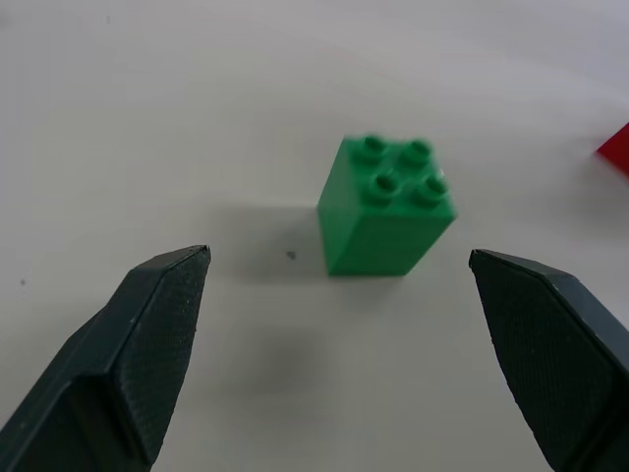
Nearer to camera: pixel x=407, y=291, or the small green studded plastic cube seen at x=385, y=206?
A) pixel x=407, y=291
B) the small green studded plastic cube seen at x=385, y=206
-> B) the small green studded plastic cube seen at x=385, y=206
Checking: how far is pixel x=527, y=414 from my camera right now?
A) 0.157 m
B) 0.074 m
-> B) 0.074 m
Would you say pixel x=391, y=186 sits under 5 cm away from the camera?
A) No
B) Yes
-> A) No
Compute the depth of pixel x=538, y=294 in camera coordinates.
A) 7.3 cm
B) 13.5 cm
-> A) 7.3 cm
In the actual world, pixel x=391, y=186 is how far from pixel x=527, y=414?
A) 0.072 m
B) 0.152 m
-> A) 0.072 m
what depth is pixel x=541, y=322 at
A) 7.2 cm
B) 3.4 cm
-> A) 7.2 cm
